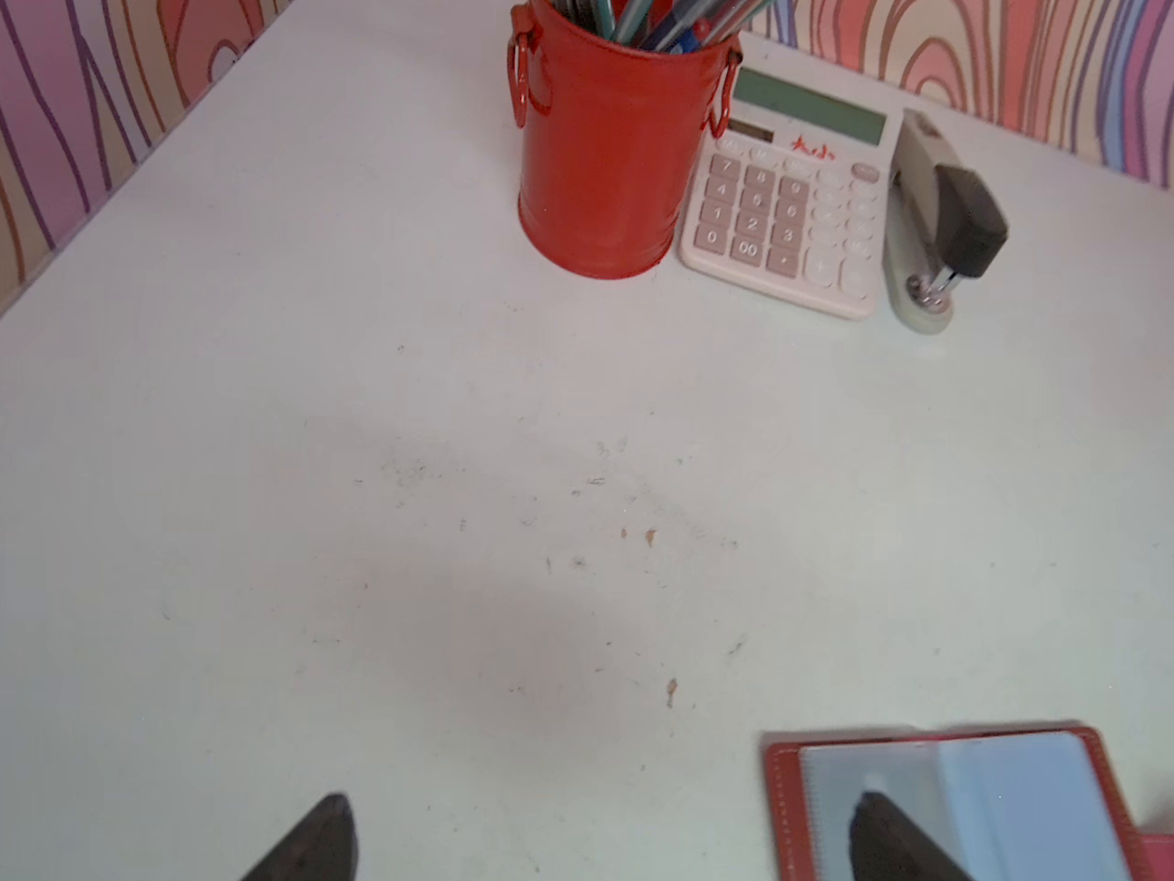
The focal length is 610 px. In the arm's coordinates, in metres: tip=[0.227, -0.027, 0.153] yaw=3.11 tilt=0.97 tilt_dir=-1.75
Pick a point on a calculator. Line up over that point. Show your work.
Calculator: pixel (788, 190)
Where the gripper would land: (518, 832)
Gap right in the image ≈ 0.137 m
Gap up in the image ≈ 0.311 m
Image right, in the arm's axes = (cos(yaw), sin(yaw)) = (cos(3.11), sin(3.11)) = (-1.000, 0.032)
Image up, in the arm's axes = (-sin(yaw), cos(yaw)) = (-0.032, -1.000)
Move = gap right × image right + gap up × image up = 0.137 × (-1.000, 0.032) + 0.311 × (-0.032, -1.000) = (-0.147, -0.307) m
Target = tip + move = (0.227, -0.027) + (-0.147, -0.307) = (0.080, -0.334) m
Length of the move = √((-0.147)² + (-0.307)²) = 0.340 m
Already lined up (within 0.02 m)? 0.340 ≥ 0.02, so no
